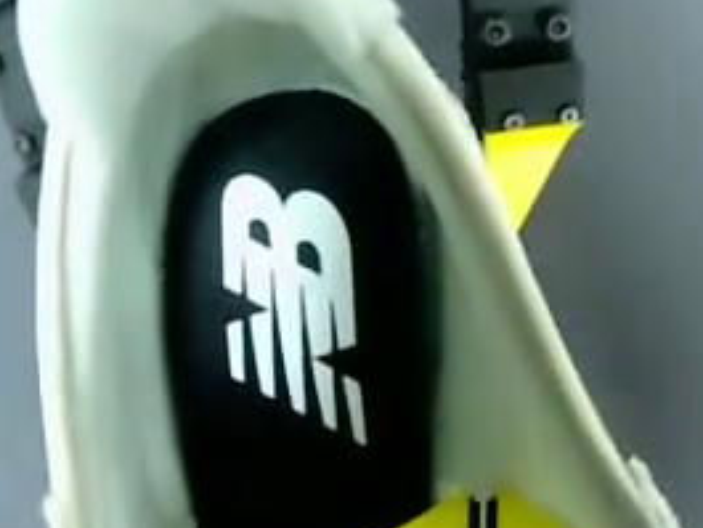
distance from camera to the black insole at x=282, y=364 - 12.3 centimeters
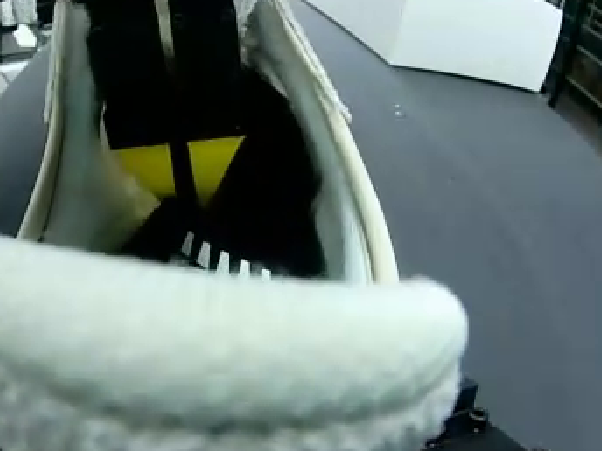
distance from camera to the point at x=389, y=135 - 26.9 centimeters
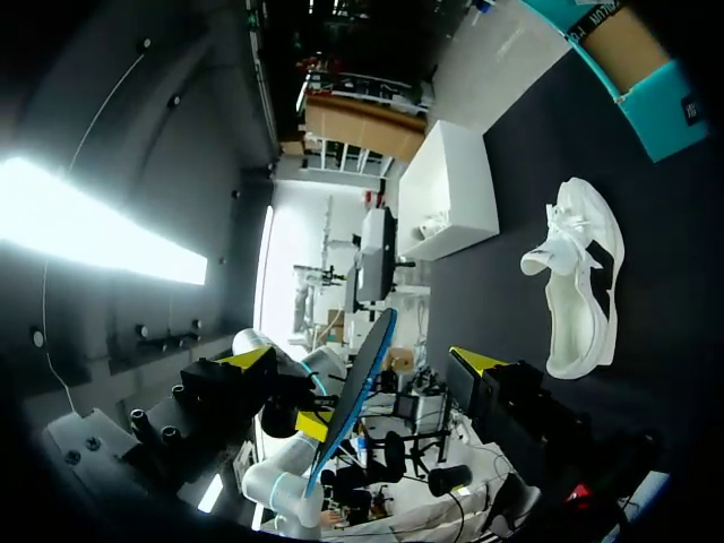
distance from camera to the white box at x=453, y=191 - 48.1 centimeters
